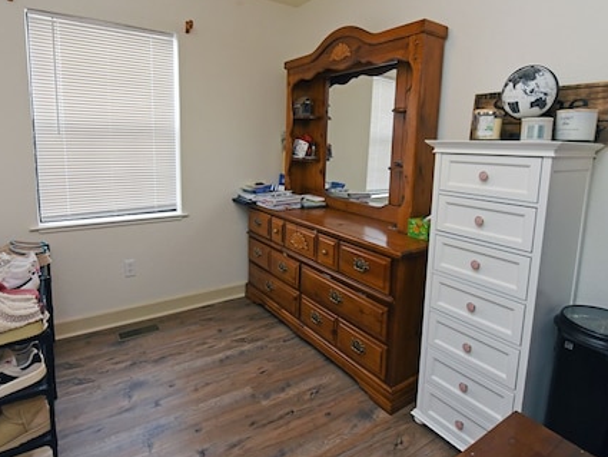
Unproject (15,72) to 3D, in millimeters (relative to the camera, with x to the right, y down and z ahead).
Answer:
(-1829, -991, 2162)

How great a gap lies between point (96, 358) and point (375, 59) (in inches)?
103

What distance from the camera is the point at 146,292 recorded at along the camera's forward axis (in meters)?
2.91

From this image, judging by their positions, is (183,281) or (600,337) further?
(183,281)

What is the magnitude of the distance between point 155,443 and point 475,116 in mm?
2226

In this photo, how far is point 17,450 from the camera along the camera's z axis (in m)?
1.41

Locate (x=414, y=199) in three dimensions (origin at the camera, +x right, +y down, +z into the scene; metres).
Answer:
(0.64, -0.18, 2.16)

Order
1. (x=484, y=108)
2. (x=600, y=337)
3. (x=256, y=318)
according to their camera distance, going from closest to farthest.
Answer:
1. (x=600, y=337)
2. (x=484, y=108)
3. (x=256, y=318)

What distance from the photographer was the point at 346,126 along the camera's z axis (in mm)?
2802

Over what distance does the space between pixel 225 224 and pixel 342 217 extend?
111 cm

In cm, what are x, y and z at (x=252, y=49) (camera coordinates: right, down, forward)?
(-45, -155, 301)

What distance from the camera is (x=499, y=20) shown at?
187cm

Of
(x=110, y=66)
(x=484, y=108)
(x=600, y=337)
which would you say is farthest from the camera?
(x=110, y=66)

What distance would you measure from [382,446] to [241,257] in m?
1.94

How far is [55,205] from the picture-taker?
2497mm

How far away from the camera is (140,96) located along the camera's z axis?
8.63ft

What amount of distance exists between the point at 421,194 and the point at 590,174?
79cm

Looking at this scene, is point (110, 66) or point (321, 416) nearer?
point (321, 416)

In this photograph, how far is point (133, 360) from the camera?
240cm

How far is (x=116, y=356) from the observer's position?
2.44 metres

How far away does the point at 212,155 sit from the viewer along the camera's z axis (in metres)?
3.01

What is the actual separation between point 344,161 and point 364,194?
0.35 meters
